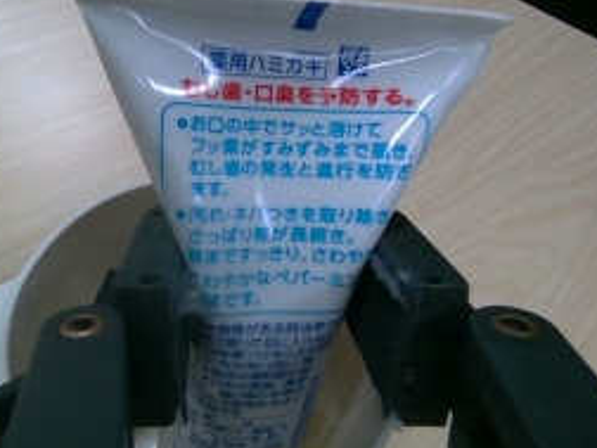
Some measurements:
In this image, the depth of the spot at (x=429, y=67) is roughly 3.2 inches.
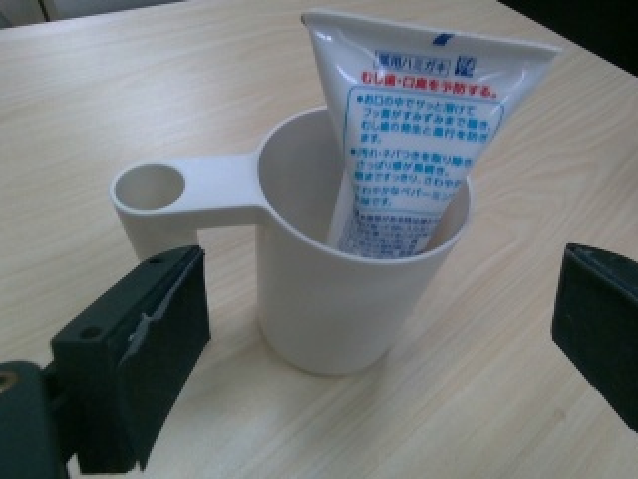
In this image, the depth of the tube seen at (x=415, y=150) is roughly 4.6 inches.
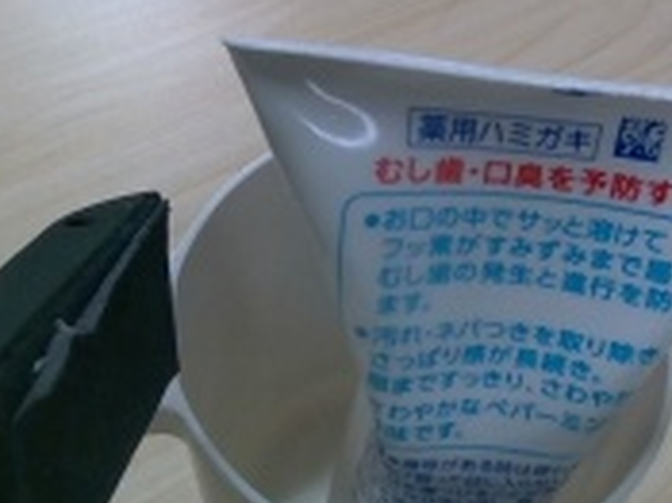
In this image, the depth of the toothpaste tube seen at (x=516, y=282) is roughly 3.5 inches.
